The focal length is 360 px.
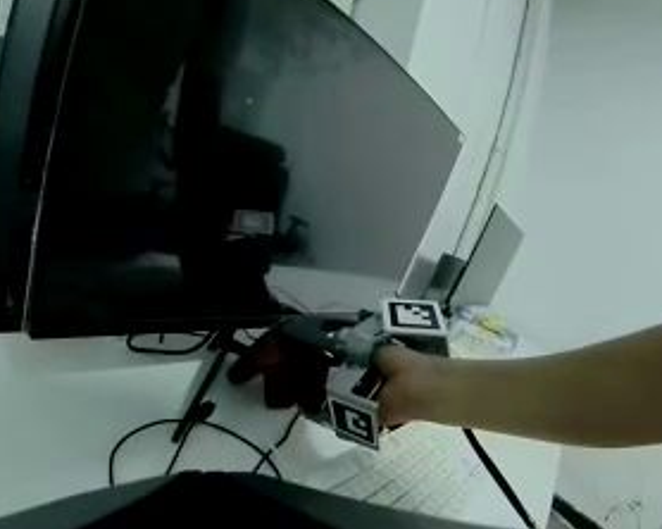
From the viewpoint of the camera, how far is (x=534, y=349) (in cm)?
178.2

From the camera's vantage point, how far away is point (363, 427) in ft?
1.09

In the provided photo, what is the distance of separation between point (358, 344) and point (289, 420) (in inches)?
6.69

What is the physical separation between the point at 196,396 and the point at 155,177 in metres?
0.27

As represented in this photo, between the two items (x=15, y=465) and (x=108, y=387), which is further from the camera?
(x=108, y=387)

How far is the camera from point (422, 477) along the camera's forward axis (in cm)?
40.9

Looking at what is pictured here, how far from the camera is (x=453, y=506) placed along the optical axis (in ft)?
1.27

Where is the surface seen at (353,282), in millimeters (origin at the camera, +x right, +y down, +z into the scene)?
(35, 27, 569)

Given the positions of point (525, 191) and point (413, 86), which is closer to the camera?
point (413, 86)

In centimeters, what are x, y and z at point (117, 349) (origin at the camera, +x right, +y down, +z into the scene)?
(-28.3, 11.5, 41.7)

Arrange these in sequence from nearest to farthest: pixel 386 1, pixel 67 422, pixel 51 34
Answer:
pixel 67 422, pixel 51 34, pixel 386 1

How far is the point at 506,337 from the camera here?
1.20 meters

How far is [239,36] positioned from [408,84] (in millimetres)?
269

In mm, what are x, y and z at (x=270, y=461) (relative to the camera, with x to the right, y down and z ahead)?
(-56, 215, 360)

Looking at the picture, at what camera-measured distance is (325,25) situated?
33.0 centimetres

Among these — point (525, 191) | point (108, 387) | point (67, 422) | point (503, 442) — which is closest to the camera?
point (67, 422)

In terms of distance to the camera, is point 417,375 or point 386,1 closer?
point 417,375

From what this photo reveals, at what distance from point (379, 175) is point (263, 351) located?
0.28 m

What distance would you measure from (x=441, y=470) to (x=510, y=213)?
5.908ft

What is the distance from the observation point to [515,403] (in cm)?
29.1

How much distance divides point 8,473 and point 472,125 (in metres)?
1.75

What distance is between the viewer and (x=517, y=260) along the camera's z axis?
200.5 cm

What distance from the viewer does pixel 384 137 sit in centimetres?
47.3
